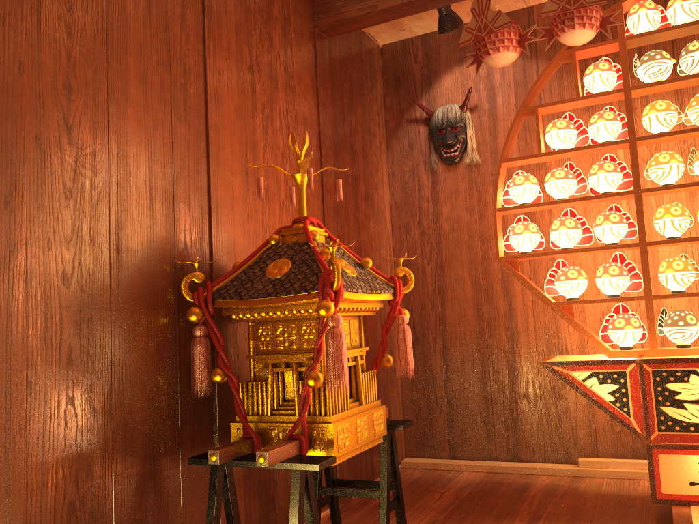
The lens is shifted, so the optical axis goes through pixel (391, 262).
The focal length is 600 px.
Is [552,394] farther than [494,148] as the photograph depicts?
No

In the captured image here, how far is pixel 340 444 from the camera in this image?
1.83 meters

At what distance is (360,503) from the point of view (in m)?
2.78

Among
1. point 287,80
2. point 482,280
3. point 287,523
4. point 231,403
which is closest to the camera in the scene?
point 231,403

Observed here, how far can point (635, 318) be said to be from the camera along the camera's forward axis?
2.51 m

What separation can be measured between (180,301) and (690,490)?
196 cm

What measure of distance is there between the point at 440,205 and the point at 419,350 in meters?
0.86

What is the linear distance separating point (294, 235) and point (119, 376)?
701 millimetres

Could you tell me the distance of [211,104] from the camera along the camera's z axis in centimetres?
220

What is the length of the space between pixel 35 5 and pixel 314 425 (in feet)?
4.56

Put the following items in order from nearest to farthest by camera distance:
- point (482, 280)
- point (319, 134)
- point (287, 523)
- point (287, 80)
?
1. point (287, 523)
2. point (287, 80)
3. point (319, 134)
4. point (482, 280)

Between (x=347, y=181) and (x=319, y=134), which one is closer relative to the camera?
(x=319, y=134)

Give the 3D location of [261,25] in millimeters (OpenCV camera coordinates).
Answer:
(-553, -1001, 2553)

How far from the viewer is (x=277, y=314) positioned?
6.25 feet

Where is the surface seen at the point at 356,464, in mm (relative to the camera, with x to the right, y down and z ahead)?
(-172, 990, 2953)

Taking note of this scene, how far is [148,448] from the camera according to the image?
179cm

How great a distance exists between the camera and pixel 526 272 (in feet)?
10.8

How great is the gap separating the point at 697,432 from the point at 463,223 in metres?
1.65

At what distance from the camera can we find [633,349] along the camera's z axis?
2512mm

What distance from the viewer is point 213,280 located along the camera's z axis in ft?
6.93

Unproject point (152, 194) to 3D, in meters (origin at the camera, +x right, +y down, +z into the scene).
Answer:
(-0.75, -0.21, 1.90)

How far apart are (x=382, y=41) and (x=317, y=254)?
2242mm
